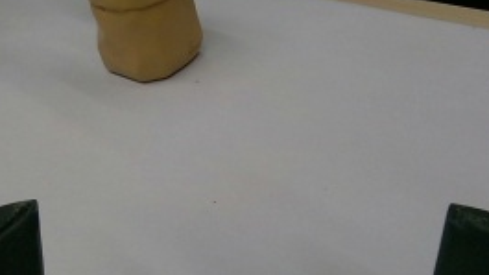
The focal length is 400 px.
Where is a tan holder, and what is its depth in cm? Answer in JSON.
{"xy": [150, 32], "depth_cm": 28.6}
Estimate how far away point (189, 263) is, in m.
0.19
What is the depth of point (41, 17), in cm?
43.3
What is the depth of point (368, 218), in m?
0.20
